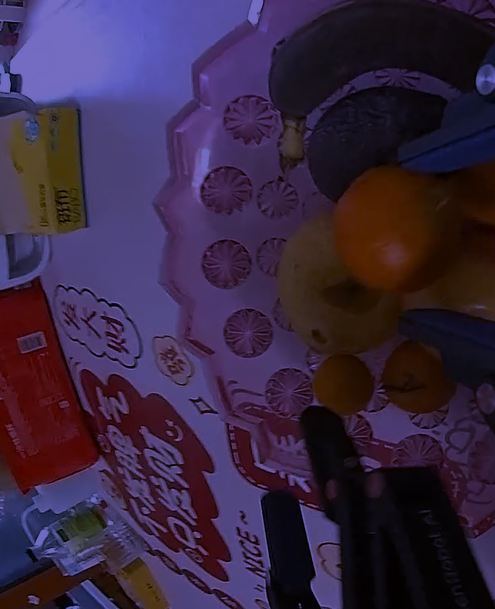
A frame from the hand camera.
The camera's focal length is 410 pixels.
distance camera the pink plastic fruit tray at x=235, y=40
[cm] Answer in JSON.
{"value_cm": 16.7}

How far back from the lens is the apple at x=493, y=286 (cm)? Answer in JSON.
{"value_cm": 13.0}

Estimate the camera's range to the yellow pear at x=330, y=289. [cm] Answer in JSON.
{"value_cm": 18.0}

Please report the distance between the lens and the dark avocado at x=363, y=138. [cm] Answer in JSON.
{"value_cm": 14.4}

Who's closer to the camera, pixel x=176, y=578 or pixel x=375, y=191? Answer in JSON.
{"value": "pixel x=375, y=191"}

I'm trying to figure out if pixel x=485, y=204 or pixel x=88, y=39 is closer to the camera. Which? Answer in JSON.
{"value": "pixel x=485, y=204"}

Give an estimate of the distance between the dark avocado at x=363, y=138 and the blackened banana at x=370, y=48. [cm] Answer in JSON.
{"value_cm": 3.7}

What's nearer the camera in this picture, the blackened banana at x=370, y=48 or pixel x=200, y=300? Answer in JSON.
{"value": "blackened banana at x=370, y=48"}

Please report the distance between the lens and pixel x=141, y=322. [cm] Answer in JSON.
{"value_cm": 39.7}

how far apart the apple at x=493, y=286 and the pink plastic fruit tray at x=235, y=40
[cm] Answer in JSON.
{"value_cm": 16.0}

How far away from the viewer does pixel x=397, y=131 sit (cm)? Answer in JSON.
{"value_cm": 13.0}

